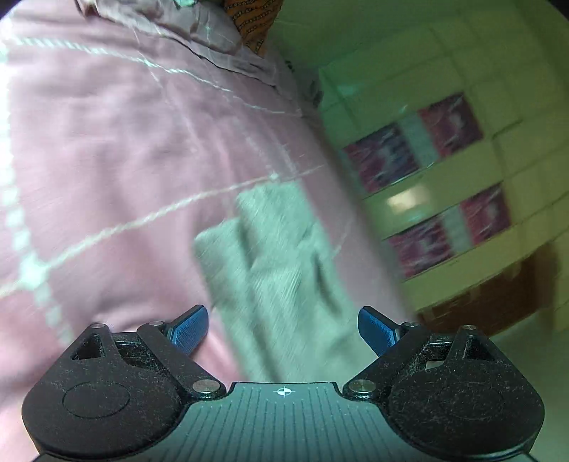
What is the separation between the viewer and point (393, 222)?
2.010m

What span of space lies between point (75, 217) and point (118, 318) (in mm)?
56

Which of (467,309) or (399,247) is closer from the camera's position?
(399,247)

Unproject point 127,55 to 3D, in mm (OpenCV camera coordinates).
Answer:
(-165, -200, 189)

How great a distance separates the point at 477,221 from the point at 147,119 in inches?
94.40

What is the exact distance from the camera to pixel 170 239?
16.0 centimetres

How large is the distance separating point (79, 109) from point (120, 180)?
0.220ft

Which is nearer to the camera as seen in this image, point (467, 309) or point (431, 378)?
point (431, 378)

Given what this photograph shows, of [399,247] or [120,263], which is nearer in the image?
[120,263]

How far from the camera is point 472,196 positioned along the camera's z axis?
175.8 centimetres

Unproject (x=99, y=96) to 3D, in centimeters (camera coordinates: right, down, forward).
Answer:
(-14.2, -11.4, 14.3)

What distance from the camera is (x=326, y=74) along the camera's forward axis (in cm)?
179.0

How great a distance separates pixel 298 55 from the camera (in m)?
1.156

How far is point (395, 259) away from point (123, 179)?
221.1cm

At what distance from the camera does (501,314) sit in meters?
2.382

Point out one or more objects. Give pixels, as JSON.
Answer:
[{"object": "pants", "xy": [277, 269]}]

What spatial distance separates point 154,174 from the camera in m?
0.173

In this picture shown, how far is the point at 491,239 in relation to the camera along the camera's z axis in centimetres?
180.0
